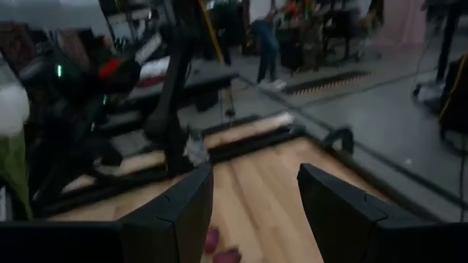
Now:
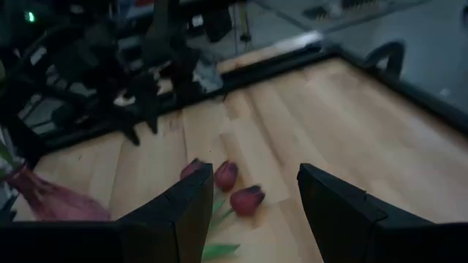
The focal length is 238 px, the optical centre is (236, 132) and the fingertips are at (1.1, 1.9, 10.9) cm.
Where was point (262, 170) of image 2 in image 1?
[239, 233]
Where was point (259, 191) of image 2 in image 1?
[236, 253]
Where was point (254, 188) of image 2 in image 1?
[232, 250]
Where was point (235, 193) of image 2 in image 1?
[216, 254]
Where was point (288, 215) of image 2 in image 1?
out of view
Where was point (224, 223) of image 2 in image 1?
out of view
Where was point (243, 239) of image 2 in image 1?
out of view
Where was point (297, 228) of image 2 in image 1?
out of view
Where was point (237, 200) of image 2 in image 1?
[218, 260]
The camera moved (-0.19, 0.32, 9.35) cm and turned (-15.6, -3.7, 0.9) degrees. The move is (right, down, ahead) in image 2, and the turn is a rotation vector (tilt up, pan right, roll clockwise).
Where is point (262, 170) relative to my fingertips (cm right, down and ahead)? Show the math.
Same point in image 1: (239, 233)
Lens distortion: small
With the camera's turn undone = (239, 233) rotated by (15.6, 3.7, -0.9) degrees = (255, 163)
Disparity in x = 255 - 262 = -7 px, too small to triangulate
Depth ~ 35.7 cm
Right of the camera = (x - centre x) * depth / focal length = (262 - 236) * 35.7 / 238 = 3.9 cm
Down from the camera = (y - centre y) * depth / focal length = (170 - 132) * 35.7 / 238 = 5.7 cm
From the fingertips = (right, down, depth) - fingertips = (3.9, 5.7, 35.7) - (1.1, 1.9, 10.9) = (2.8, 3.8, 24.8) cm
Between the fingers? no
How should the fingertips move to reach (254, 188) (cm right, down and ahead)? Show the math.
Same point in image 1: (232, 250)
Lens distortion: small, but the parallax is too slight for a reliable depth
Depth ~ 31.2 cm
Right of the camera = (x - centre x) * depth / focal length = (254 - 236) * 31.2 / 238 = 2.4 cm
Down from the camera = (y - centre y) * depth / focal length = (188 - 132) * 31.2 / 238 = 7.3 cm
From the fingertips = (right, down, depth) - fingertips = (2.4, 7.3, 31.2) - (1.1, 1.9, 10.9) = (1.3, 5.4, 20.3) cm
Between the fingers? no
